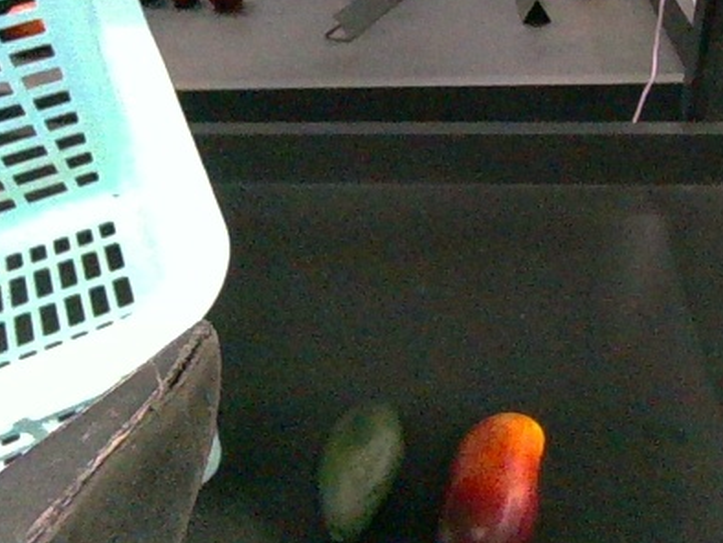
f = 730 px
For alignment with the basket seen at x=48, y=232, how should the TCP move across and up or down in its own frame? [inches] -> left by 10.2 inches and down by 6.9 inches
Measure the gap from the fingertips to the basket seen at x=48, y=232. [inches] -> approx. 16.9 inches
